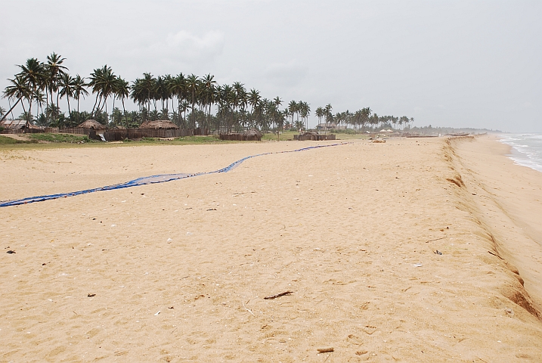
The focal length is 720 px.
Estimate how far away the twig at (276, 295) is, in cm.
706.0
